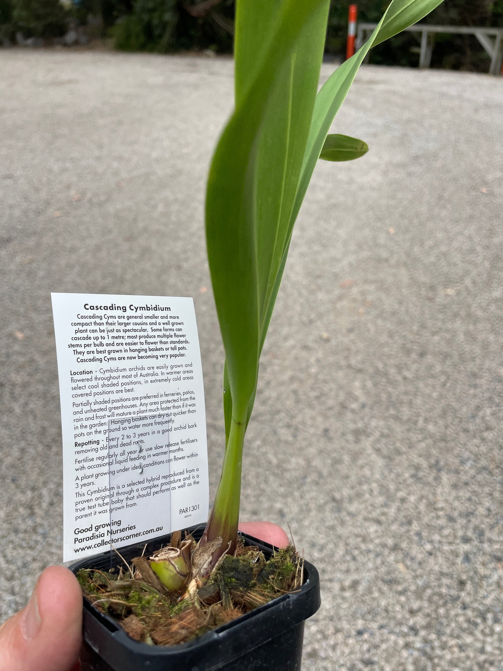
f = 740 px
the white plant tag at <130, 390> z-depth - 36.1cm.
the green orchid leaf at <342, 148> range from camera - 36.4cm.
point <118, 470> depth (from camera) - 36.1cm.
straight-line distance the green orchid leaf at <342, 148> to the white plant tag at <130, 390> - 15.9cm.
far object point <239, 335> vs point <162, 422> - Point <162, 422>.
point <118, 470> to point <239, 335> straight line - 10.2cm.
